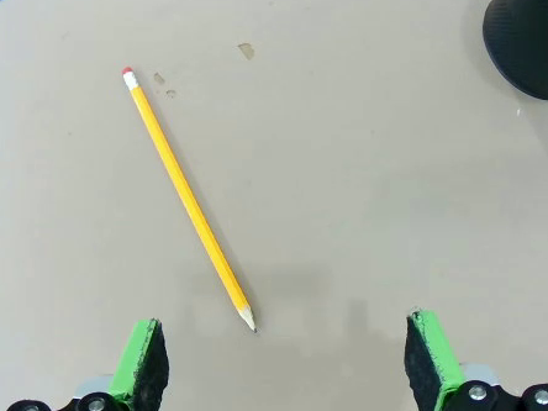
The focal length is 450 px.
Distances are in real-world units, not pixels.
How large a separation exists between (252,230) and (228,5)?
147 mm

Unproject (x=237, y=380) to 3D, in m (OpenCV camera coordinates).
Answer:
(-0.021, 0.102, 0.246)

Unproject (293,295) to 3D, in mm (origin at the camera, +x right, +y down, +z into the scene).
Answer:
(11, 50, 247)

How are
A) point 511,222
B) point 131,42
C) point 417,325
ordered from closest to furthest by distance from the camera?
1. point 417,325
2. point 511,222
3. point 131,42

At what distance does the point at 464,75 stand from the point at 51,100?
0.275 meters

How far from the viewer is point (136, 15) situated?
0.281 m

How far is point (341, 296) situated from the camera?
243 mm

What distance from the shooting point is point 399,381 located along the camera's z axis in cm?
23.3

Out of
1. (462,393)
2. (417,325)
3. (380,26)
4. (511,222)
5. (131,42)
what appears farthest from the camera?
(131,42)

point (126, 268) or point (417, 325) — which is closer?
point (417, 325)

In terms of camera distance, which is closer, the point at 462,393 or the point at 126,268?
the point at 462,393

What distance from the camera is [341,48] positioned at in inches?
10.16

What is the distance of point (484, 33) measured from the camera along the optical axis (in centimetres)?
24.5

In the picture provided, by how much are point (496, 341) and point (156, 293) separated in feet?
0.664

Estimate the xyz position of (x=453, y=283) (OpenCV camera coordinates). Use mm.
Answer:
(101, 44, 235)

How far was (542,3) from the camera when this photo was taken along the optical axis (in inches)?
6.59

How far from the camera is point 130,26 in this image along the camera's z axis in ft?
0.920

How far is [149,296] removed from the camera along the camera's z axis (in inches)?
10.16

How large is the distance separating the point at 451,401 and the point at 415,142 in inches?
7.01

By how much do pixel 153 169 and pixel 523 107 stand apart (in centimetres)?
23.0

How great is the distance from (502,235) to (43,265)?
28.8 cm

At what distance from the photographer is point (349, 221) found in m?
0.247

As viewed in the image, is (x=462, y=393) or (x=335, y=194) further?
(x=335, y=194)
